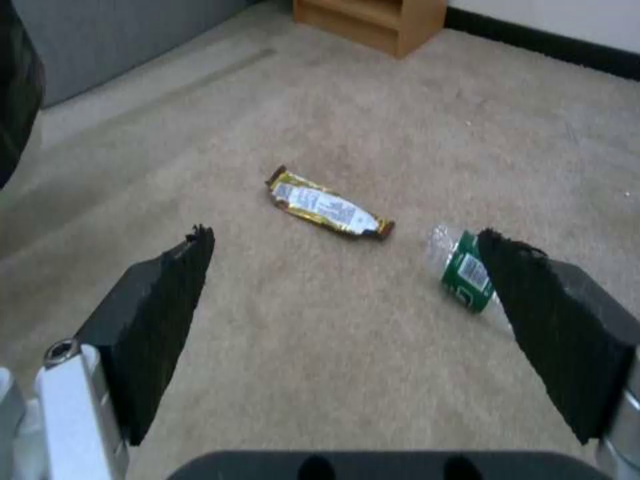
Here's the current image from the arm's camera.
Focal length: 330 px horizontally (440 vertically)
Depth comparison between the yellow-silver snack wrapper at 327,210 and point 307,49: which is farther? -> My answer is point 307,49.
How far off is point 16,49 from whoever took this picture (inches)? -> Its depth is about 9.3 in.
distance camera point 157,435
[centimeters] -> About 31.0 cm from the camera.
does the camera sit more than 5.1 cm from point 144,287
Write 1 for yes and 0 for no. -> 1
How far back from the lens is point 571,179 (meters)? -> 0.582 m from the camera.
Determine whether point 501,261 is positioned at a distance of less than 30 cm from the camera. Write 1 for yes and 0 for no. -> 1
